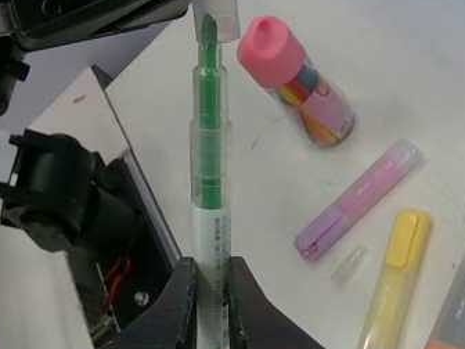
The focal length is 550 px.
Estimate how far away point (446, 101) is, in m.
0.416
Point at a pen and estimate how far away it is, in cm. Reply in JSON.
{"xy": [407, 244], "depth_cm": 37.0}
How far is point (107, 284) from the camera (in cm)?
52.5
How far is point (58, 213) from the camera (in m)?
0.445
